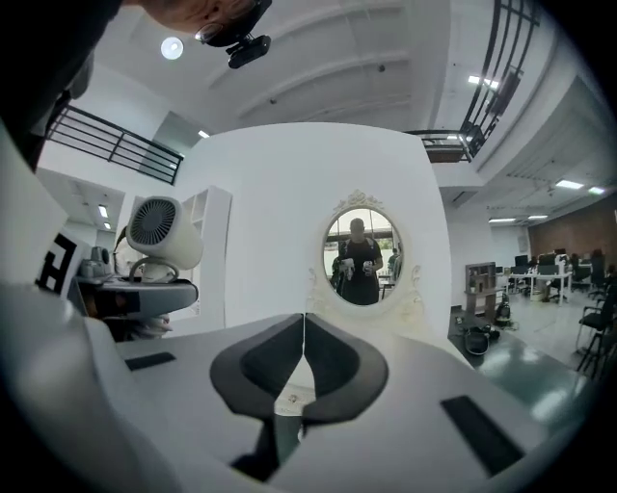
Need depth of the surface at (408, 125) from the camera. 306.6 cm.
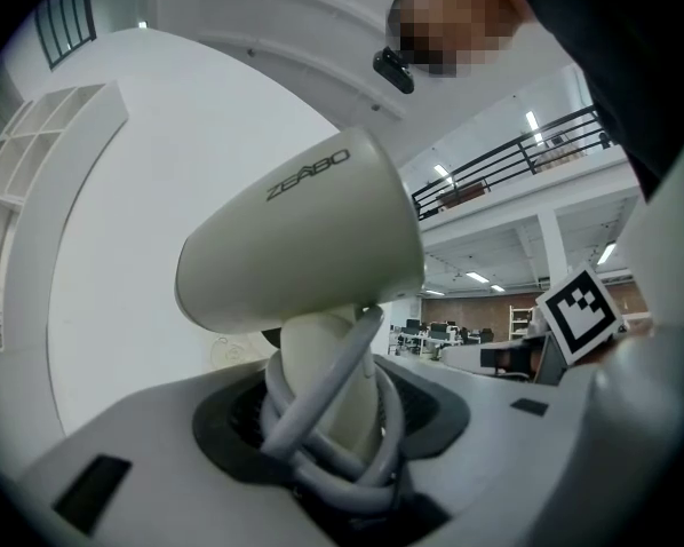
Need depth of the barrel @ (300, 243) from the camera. 7.2 cm.
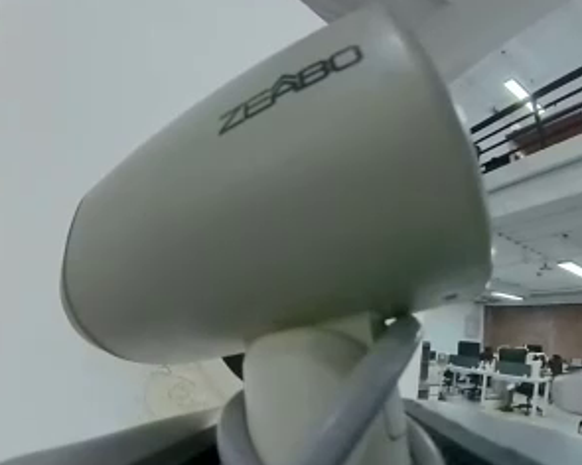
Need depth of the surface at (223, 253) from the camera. 8.1 cm.
